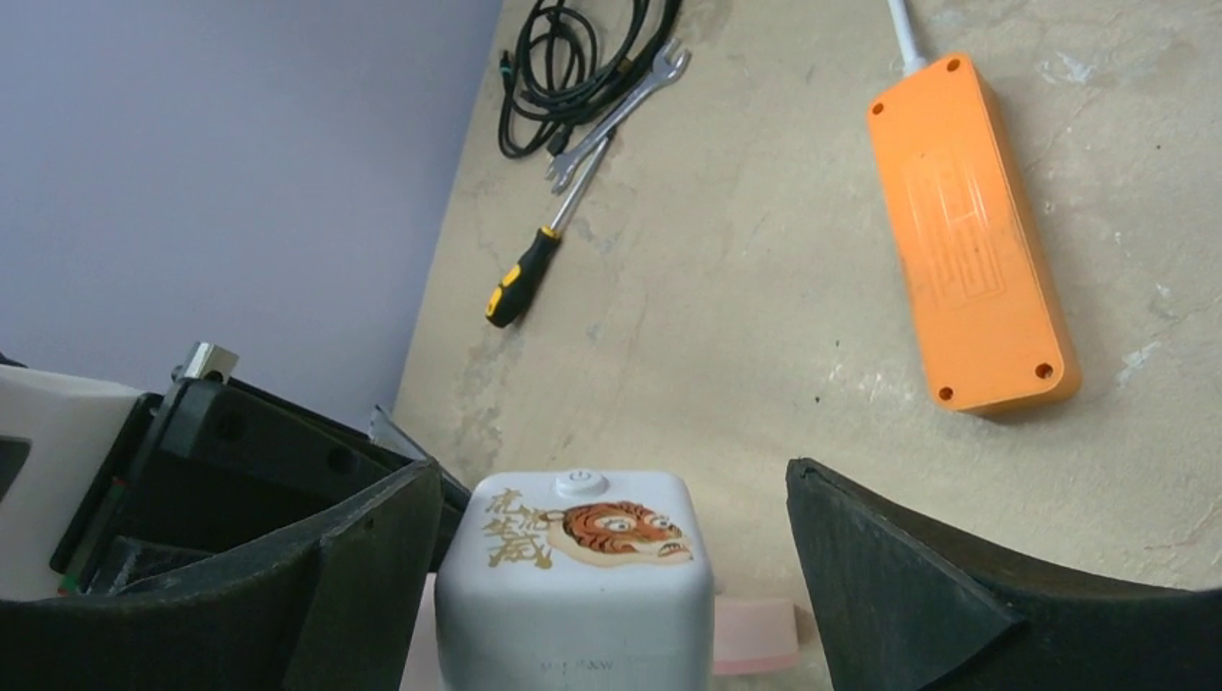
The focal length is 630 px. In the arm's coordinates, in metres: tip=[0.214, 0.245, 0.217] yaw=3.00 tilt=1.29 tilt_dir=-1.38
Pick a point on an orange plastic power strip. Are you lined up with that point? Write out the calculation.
Orange plastic power strip: at (999, 359)
Where the gripper would land if lowered straight down: (614, 464)
Error right in the picture: about 0.037 m
Error up in the picture: about 0.054 m
Picture right, in the arm's axes = (cos(yaw), sin(yaw)) = (cos(3.00), sin(3.00)) = (-0.990, 0.141)
Picture up, in the arm's axes = (-sin(yaw), cos(yaw)) = (-0.141, -0.990)
Move = error right * picture right + error up * picture up = 0.037 * (-0.990, 0.141) + 0.054 * (-0.141, -0.990) = (-0.044, -0.048) m
New position = tip + move = (0.214, 0.245) + (-0.044, -0.048) = (0.170, 0.197) m
Distance to move = sqrt((-0.044)^2 + (-0.048)^2) = 0.065 m
Lined up (within 0.02 m)? 0.065 >= 0.02, so no
